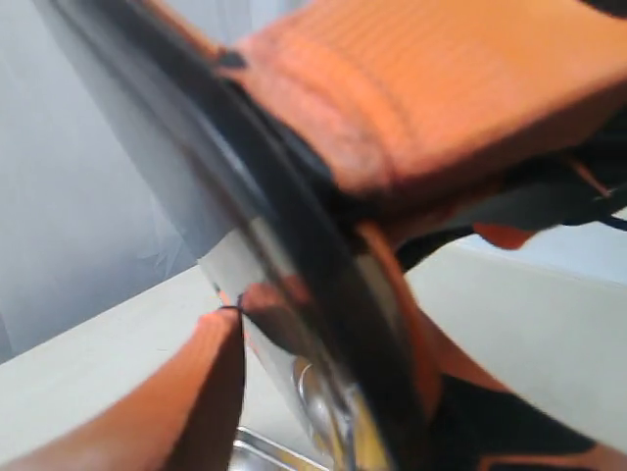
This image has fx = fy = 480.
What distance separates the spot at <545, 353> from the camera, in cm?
About 57.2 centimetres.
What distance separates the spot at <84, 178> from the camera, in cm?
About 65.7 centimetres.
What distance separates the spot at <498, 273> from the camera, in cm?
About 75.4 centimetres.
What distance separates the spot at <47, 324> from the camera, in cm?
About 66.7 centimetres.
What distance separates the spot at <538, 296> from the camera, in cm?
About 69.0 centimetres.
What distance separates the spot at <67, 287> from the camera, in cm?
About 67.6 centimetres.
